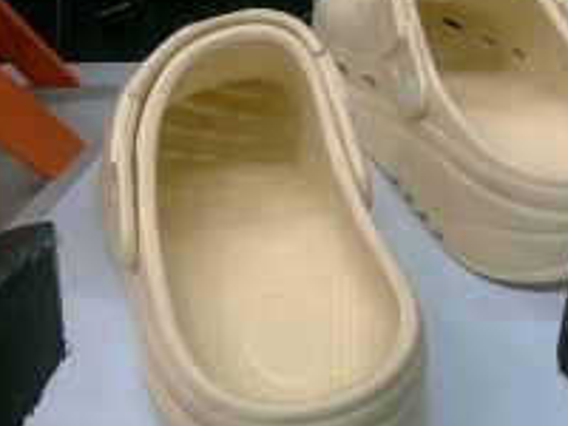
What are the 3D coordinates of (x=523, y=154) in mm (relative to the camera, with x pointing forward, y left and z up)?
(276, -104, 25)

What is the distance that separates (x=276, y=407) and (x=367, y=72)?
8.56 inches

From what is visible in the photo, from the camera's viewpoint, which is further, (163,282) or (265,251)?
(265,251)

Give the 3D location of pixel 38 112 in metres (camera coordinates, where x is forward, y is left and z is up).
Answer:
(0.309, 0.125, 0.051)

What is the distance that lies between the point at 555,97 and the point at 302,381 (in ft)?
0.668

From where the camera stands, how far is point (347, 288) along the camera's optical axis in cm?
20.7

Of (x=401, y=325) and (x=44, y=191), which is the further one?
(x=44, y=191)

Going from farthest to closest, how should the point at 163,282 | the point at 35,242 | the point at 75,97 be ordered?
the point at 75,97
the point at 163,282
the point at 35,242

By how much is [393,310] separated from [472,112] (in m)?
0.172

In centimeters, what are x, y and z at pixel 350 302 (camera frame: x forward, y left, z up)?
(20.2, -2.1, -2.9)

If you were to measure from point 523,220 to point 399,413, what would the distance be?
0.103 metres

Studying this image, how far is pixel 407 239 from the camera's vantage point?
11.20 inches

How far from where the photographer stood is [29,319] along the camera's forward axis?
0.270ft

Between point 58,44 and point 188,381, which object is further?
point 58,44

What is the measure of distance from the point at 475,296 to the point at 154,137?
0.140 m

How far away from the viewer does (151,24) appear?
2.029 meters

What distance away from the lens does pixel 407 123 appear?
29.2 cm

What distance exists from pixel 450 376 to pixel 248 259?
0.083m

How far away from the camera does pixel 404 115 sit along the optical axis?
0.288 m

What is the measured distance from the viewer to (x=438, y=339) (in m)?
0.234

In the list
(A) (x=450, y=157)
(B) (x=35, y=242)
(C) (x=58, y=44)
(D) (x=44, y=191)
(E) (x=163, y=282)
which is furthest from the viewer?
(C) (x=58, y=44)

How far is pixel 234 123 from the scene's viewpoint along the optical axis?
320 millimetres

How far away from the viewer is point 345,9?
0.360 metres
